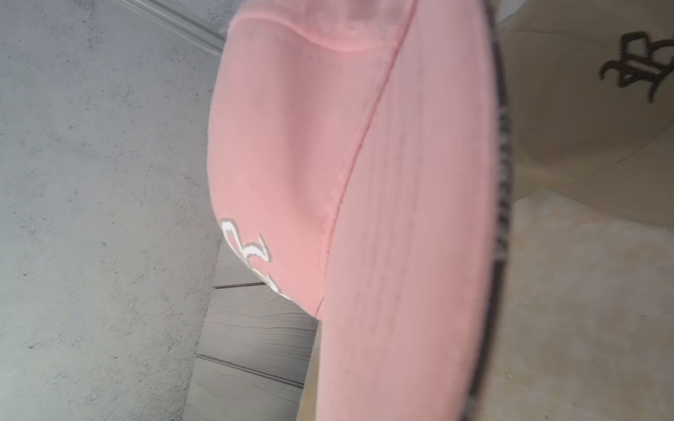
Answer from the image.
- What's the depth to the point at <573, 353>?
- 0.285m
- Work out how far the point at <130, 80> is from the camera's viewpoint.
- 0.624m
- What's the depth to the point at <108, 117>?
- 0.600m
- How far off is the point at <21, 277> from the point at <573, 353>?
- 0.730m
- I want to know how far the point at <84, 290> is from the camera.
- 0.546m
